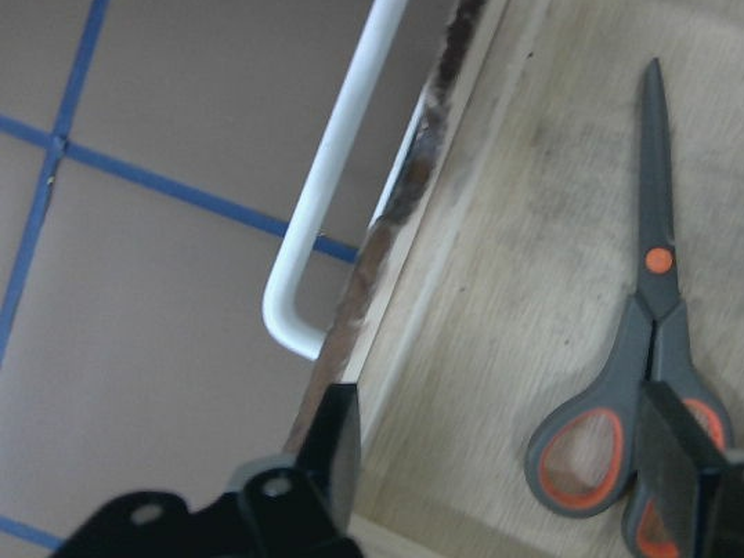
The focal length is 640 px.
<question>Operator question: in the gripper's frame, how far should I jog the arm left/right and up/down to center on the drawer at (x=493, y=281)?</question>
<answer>Right by 1 centimeter and up by 3 centimeters.</answer>
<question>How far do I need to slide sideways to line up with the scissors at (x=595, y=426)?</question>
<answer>Right by 4 centimeters.</answer>
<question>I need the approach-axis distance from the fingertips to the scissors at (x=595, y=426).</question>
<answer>Approximately 8 centimeters.</answer>
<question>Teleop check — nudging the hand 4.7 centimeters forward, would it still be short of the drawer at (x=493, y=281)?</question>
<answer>Yes.</answer>
